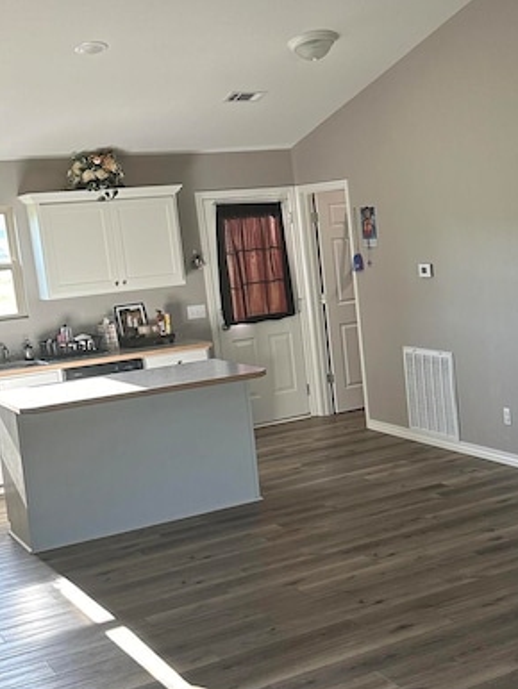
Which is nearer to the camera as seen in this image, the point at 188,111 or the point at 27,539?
the point at 27,539

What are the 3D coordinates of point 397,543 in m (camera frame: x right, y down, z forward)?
(0.74, 1.07, 5.62)

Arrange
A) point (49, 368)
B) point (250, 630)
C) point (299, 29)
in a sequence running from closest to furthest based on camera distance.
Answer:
1. point (250, 630)
2. point (299, 29)
3. point (49, 368)

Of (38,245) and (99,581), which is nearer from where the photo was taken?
(99,581)

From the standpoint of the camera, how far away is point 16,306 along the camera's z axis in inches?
331

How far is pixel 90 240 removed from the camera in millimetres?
8358

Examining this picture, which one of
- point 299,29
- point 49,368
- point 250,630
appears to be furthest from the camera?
point 49,368

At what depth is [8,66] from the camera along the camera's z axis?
6.48 metres

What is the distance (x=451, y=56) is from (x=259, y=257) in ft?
9.32

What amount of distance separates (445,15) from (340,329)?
330cm

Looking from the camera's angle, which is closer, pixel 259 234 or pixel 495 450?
pixel 495 450

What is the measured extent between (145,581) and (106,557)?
0.57m

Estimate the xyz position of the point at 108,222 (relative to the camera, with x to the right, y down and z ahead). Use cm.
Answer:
(-115, -94, 842)

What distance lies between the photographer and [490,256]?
22.7 ft

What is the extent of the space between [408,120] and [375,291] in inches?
56.8

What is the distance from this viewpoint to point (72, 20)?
236 inches

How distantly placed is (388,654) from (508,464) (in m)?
3.00

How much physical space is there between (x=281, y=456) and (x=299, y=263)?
2.06 metres

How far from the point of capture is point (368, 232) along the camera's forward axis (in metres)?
8.35

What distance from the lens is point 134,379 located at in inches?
266

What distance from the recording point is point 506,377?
6.91 metres

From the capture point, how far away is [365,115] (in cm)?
819

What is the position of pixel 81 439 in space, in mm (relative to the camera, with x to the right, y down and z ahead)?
(-1026, 561, 6370)
